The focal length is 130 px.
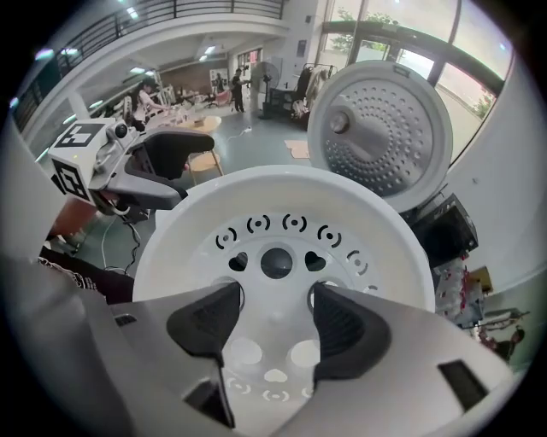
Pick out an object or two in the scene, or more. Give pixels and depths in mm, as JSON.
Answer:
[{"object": "white tray", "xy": [278, 230], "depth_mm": 104}]

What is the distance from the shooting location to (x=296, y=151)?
2108 mm

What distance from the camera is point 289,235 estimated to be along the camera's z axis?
4.08 inches
